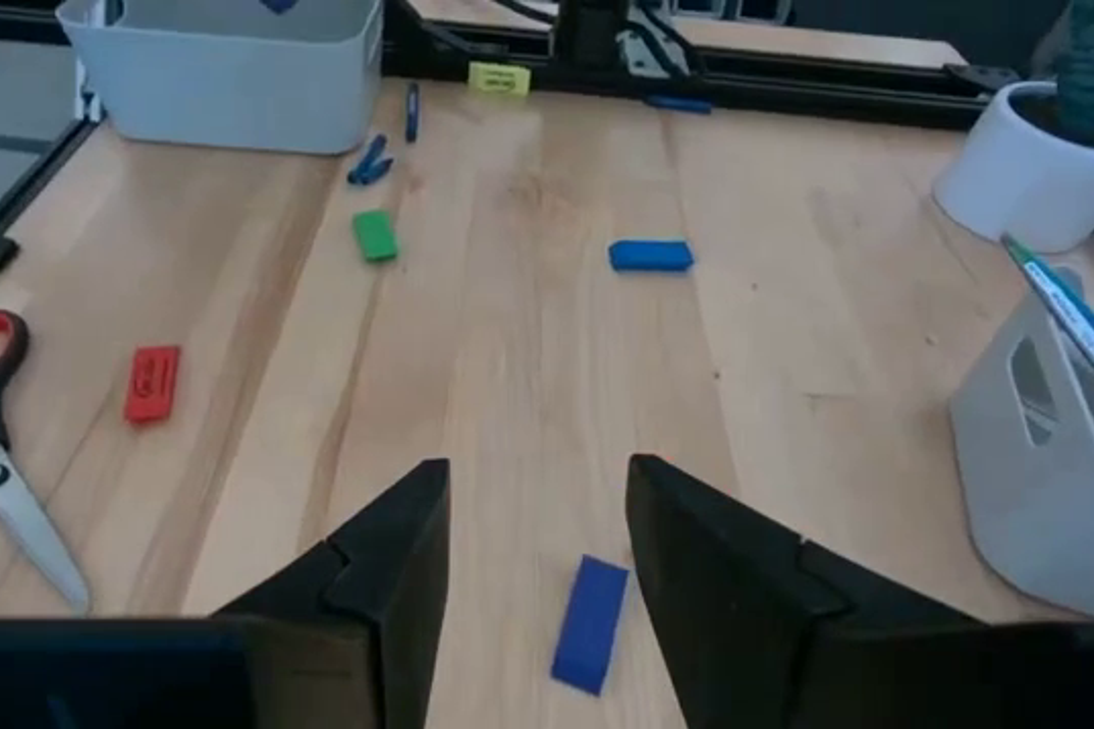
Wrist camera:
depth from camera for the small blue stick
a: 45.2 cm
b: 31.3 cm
a: 45.2 cm
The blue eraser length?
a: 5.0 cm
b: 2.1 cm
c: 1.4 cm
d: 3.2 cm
a: 5.0 cm
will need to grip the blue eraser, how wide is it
2.0 cm
